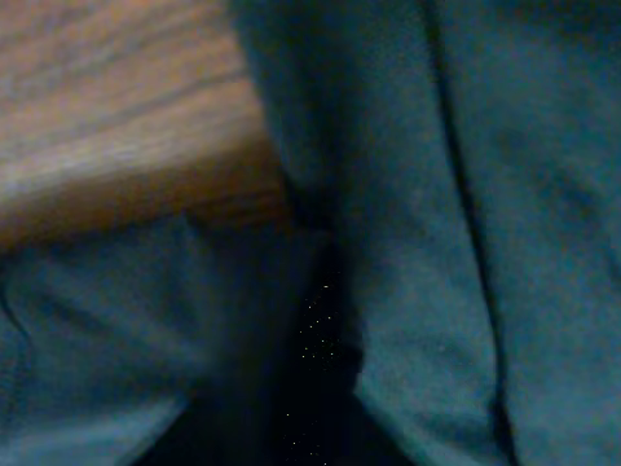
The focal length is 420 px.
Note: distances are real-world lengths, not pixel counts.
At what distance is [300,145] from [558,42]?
0.137 feet

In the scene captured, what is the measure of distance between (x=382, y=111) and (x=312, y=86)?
1.3cm

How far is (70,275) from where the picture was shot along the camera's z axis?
0.09 metres

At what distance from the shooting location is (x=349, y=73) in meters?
0.07

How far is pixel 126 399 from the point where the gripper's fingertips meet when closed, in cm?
4.0

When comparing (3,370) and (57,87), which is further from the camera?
(3,370)

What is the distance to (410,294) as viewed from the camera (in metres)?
0.08

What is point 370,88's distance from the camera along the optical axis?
7.1 centimetres

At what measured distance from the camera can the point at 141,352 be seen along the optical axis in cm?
9.8

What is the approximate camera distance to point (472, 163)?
0.238 feet

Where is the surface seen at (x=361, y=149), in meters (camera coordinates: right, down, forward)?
(0.009, -0.015, 0.075)

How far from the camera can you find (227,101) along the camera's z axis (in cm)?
7.6

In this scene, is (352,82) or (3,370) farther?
(3,370)

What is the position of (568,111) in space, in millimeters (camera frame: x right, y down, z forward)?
(39, -19, 67)

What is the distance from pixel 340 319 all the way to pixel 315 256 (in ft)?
0.05

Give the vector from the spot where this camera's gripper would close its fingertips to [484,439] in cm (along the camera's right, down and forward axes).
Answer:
(4.7, 1.2, 0.3)

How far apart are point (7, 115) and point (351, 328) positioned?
0.08 meters

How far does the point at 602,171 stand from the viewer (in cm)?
7.1

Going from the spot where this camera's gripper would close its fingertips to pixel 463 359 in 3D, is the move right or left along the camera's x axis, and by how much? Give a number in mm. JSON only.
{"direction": "right", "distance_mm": 39}

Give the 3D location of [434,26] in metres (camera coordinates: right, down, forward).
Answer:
(0.018, -0.031, 0.064)

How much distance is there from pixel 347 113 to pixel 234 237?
0.03m

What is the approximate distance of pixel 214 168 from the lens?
0.269 feet
